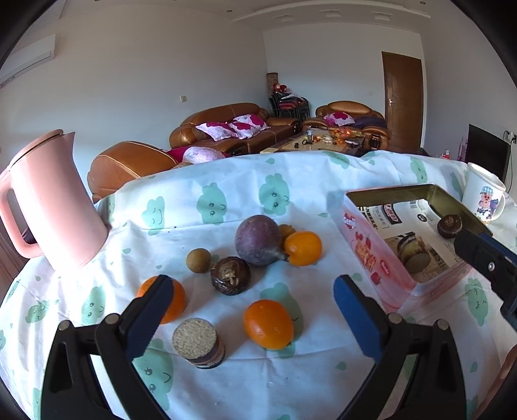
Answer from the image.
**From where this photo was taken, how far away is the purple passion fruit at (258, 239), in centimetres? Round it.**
18 cm or so.

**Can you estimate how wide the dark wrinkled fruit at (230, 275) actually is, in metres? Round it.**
Maybe 0.04 m.

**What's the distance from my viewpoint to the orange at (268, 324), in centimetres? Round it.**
It's about 12 cm away.

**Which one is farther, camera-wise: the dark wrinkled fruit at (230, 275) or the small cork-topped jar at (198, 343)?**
The dark wrinkled fruit sits farther back.

